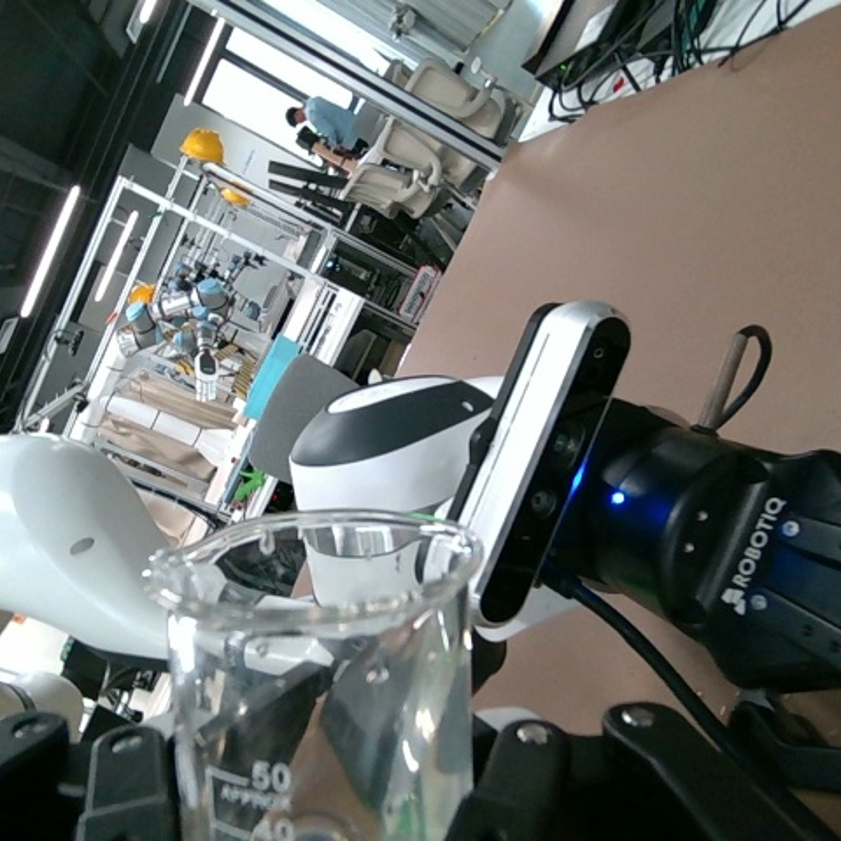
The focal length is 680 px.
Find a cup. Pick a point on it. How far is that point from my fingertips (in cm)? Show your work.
Where the fingertips would meet: at (352, 670), depth ≈ 16.4 cm
Cup: at (325, 699), depth ≈ 9.0 cm
Ahead = object depth − fingertip depth = 9.0 − 16.4 = -7.4 cm
Right of the fingertips ≈ 0.1 cm
Down from the fingertips ≈ -2.3 cm
Total distance = √(ahead² + right² + down²) = √((-7.4)² + 0.1² + (-2.3)²) = 7.7 cm
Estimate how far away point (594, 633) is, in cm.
49.5
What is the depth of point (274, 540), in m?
0.136
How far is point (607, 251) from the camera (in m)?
0.730
